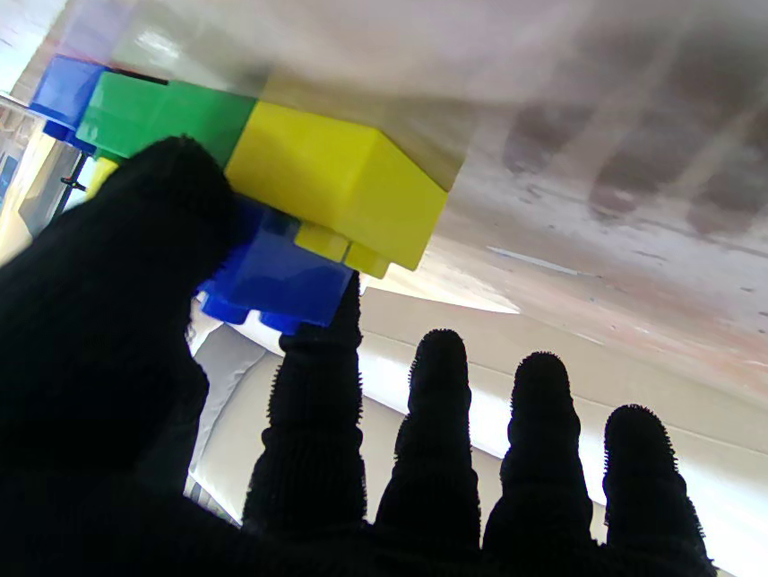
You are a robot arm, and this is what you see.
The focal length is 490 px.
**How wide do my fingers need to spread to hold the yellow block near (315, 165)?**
2.2 centimetres

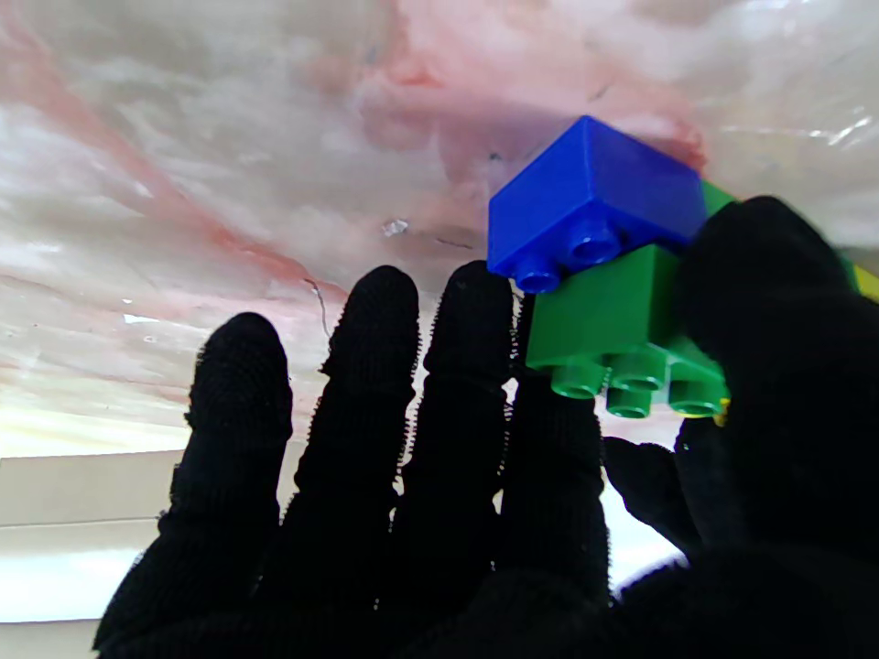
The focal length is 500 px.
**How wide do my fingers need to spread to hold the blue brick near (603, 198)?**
2.5 centimetres

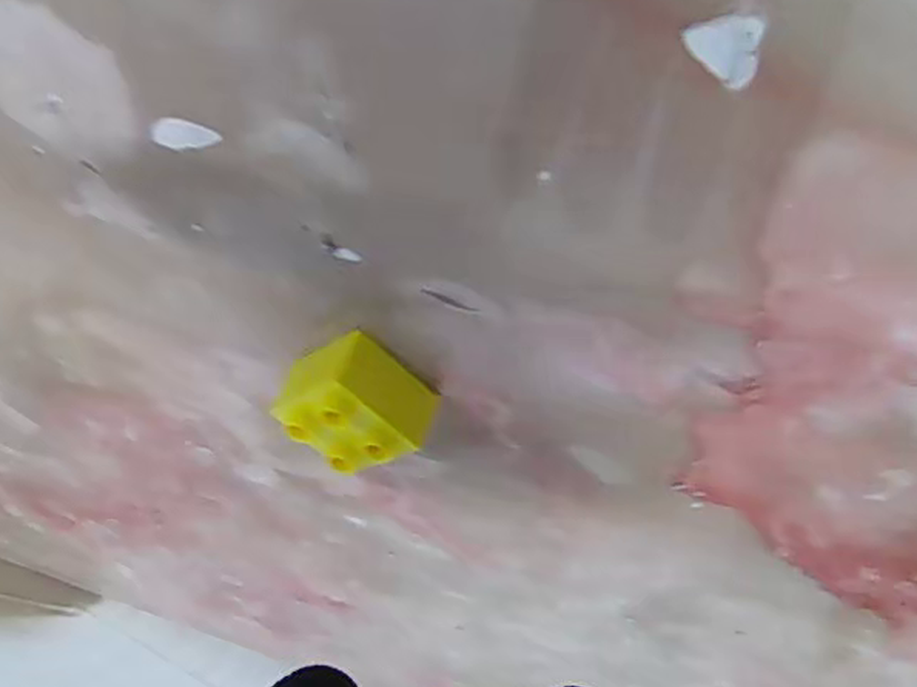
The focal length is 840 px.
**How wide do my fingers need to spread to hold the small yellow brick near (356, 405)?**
4.1 centimetres

